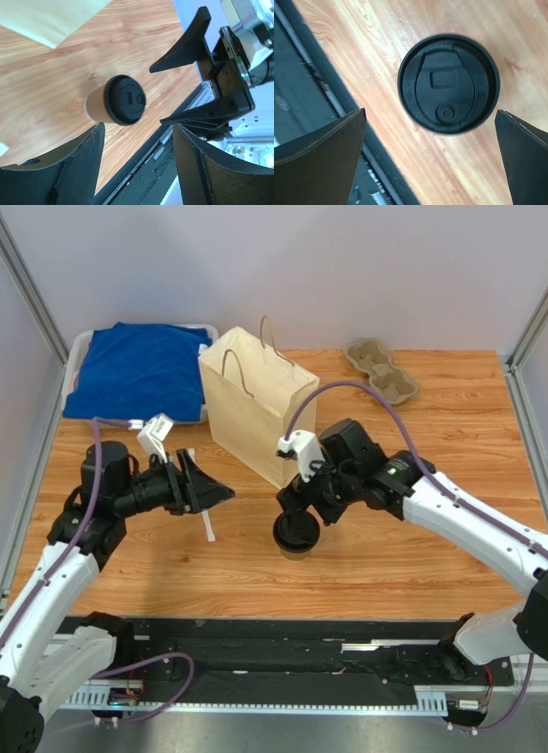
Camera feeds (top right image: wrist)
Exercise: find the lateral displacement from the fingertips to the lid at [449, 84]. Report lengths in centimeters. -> Maybe 1.6 centimeters to the right.
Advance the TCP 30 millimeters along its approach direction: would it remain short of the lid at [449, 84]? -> Yes.
